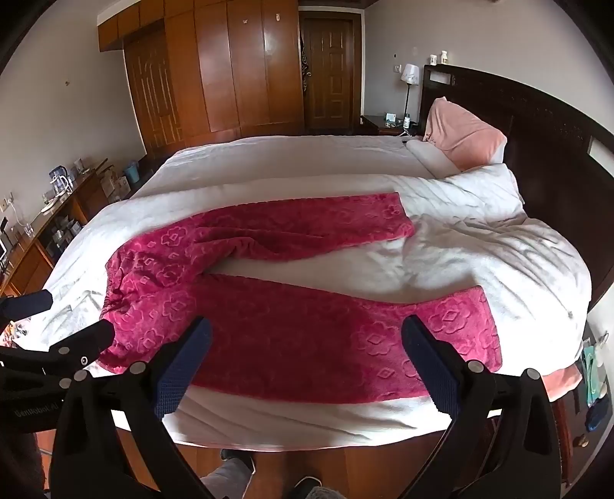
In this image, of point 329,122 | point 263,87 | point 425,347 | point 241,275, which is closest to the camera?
point 425,347

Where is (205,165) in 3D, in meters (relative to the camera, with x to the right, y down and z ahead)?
(-0.596, -0.499, 1.241)

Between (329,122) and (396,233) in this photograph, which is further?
(329,122)

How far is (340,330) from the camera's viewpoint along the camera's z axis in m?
0.395

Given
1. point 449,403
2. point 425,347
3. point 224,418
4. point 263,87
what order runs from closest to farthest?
point 449,403 → point 425,347 → point 224,418 → point 263,87

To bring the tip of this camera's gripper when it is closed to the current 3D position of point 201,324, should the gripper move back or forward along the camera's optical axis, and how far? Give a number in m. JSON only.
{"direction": "back", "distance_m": 0.031}

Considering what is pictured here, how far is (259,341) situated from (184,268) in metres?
0.244

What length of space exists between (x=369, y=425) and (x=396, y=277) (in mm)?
293

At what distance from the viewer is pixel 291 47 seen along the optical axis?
1.805m

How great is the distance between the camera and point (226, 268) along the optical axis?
49.0cm

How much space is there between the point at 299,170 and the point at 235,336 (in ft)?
3.139

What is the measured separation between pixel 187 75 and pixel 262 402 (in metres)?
2.962

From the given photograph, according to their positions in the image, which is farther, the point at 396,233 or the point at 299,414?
the point at 396,233

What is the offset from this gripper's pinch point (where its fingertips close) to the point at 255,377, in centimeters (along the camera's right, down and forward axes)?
(-8.7, 17.1, 21.5)

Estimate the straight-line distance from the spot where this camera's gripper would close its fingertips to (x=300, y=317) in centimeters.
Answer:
29.4

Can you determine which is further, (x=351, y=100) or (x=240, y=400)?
(x=351, y=100)

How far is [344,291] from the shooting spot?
1.469ft

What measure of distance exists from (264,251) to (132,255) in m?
0.405

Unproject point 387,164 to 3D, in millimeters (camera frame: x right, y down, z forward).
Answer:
(454, -493, 1238)

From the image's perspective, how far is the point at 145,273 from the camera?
486mm

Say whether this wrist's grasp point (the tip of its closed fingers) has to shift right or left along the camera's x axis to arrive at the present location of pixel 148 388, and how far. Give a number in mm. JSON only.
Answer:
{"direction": "left", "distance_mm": 57}

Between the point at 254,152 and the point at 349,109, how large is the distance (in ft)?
7.854

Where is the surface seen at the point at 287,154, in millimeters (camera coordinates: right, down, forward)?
(-116, -567, 1320)

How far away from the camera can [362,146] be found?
1.436 metres

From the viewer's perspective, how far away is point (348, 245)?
51.9cm

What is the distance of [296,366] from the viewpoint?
35.8 cm

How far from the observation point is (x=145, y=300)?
1.428 ft
